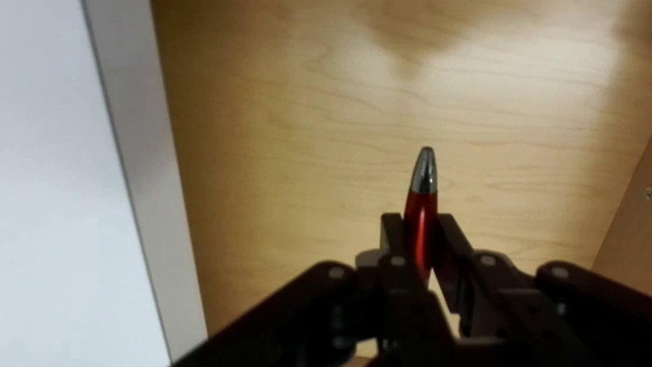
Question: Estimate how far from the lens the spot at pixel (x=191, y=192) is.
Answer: 0.360 metres or so.

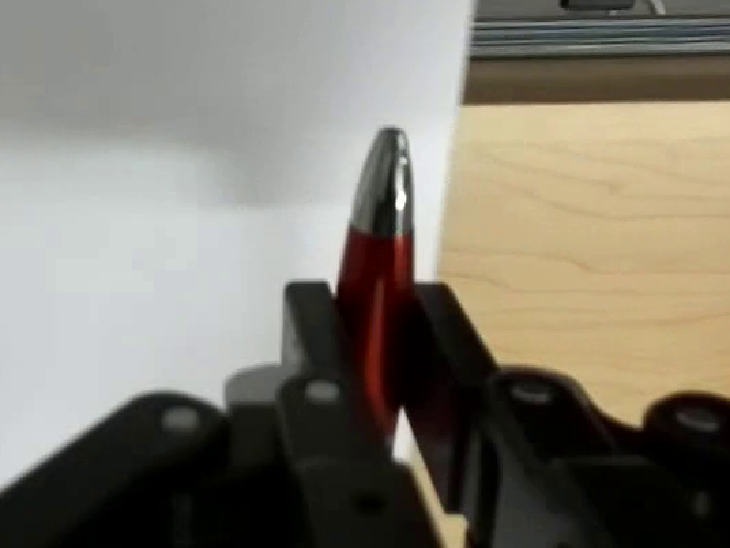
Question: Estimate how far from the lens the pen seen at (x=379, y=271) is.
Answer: 0.163 metres or so.

